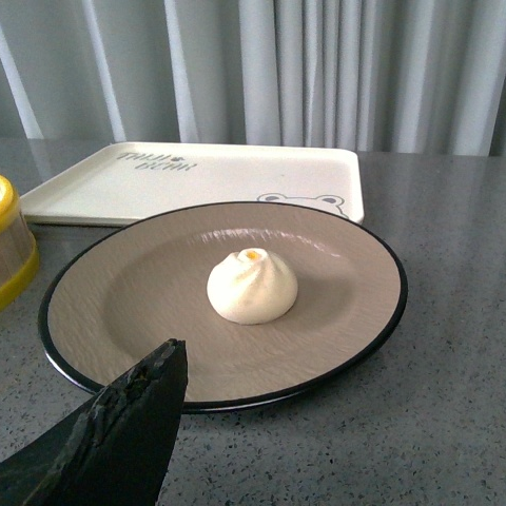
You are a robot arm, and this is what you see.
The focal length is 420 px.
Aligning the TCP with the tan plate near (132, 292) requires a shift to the left.
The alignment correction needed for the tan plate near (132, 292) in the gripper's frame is 132 millimetres left and 92 millimetres down.
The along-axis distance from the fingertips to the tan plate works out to 157 millimetres.
